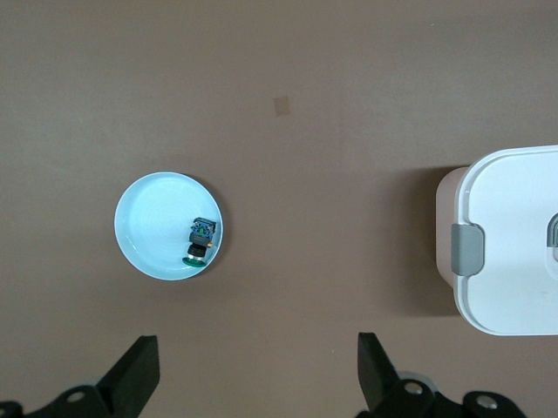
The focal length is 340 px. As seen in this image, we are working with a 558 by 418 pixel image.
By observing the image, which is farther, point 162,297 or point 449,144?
point 162,297

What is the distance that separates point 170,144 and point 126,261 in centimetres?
22.1

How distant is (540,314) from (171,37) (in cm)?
65.7

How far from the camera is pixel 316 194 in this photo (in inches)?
22.12

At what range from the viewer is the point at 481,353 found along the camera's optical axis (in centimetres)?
58.3

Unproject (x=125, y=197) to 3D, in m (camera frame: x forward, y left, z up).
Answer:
(0.562, 0.262, 0.026)

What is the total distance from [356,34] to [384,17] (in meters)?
0.049

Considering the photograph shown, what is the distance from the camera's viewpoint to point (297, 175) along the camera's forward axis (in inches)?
22.02

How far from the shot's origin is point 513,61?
520mm

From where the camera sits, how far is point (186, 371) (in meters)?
0.616

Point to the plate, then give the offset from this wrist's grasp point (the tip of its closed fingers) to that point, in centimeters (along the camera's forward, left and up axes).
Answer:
[149, 231], offset (41.8, 21.8, 3.1)

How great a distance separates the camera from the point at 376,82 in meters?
0.534

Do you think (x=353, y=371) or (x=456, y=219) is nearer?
(x=456, y=219)

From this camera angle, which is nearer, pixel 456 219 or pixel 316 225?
pixel 456 219

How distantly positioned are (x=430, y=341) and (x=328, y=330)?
0.585 feet

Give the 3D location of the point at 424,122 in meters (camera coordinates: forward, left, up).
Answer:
(0.538, -0.228, 0.145)

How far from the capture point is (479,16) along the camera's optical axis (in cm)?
51.4

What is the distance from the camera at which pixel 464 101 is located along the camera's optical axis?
20.90 inches
